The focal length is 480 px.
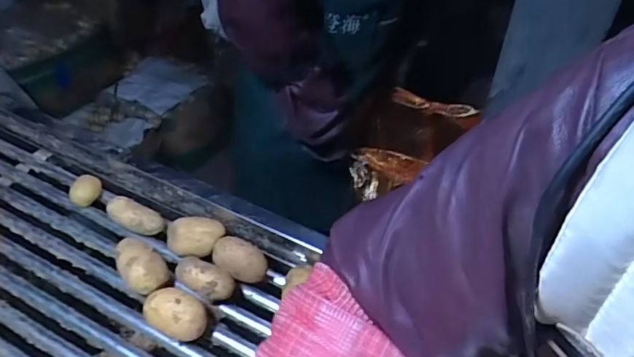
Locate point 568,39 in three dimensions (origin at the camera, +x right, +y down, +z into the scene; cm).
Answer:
(27.5, -15.2, 53.0)

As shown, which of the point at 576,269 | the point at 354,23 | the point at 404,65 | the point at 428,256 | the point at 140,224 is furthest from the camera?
the point at 404,65

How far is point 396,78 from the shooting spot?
3.314 ft

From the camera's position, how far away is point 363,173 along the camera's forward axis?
0.904 m

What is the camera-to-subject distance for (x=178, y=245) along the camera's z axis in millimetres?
576

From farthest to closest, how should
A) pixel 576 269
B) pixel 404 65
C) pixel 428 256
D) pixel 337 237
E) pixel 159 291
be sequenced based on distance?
pixel 404 65, pixel 159 291, pixel 337 237, pixel 428 256, pixel 576 269

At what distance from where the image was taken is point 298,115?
781 mm

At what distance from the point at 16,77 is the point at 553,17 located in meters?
1.470

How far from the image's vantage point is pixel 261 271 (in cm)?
55.9

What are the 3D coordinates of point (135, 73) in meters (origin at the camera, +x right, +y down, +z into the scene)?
(-0.616, -0.357, 1.643)

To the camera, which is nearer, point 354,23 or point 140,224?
point 140,224

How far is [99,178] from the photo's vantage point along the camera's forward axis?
67.3cm

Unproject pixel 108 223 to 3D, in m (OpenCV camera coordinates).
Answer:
(-0.274, 0.059, 0.637)

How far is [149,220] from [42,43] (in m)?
1.132

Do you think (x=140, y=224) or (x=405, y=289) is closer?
(x=405, y=289)

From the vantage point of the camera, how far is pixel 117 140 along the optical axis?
5.324 feet

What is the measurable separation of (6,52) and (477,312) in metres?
1.565

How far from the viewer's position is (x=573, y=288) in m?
0.214

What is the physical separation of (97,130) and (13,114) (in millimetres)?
920

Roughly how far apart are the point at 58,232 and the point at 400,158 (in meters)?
0.569

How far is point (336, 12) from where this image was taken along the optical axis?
790 millimetres

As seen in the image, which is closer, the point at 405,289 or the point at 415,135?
the point at 405,289

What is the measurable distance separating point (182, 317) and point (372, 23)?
58.6 centimetres
